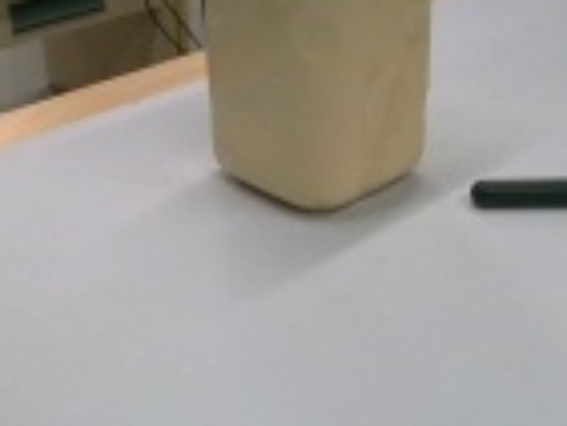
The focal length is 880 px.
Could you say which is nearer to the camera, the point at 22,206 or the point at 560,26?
the point at 22,206

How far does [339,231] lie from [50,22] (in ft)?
4.49

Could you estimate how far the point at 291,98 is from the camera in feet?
1.21

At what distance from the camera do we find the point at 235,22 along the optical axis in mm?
373

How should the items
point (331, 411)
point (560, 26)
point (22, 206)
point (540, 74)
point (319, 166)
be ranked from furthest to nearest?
1. point (560, 26)
2. point (540, 74)
3. point (22, 206)
4. point (319, 166)
5. point (331, 411)

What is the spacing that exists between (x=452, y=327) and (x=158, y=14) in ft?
5.10

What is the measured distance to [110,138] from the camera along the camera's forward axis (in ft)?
1.57

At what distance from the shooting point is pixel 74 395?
29.1 centimetres

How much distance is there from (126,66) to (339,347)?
1.63 meters

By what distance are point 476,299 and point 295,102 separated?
0.347 ft

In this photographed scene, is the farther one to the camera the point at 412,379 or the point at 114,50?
the point at 114,50

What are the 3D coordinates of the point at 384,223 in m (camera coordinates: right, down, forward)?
(0.043, 0.004, 0.392)

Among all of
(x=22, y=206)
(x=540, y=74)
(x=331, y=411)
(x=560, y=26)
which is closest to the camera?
(x=331, y=411)

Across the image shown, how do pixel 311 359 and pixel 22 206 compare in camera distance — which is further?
pixel 22 206

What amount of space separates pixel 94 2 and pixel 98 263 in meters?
1.41

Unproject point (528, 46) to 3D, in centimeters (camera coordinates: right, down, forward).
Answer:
(16.1, -11.2, 59.5)

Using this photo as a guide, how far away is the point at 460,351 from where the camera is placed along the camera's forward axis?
1.031 feet

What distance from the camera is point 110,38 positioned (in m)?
1.85

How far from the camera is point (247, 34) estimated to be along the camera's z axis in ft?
1.21

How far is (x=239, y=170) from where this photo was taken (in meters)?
0.41

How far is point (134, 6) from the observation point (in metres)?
1.73

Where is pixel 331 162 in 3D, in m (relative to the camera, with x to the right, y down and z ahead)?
(0.020, -0.022, 0.381)

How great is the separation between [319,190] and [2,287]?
141 millimetres
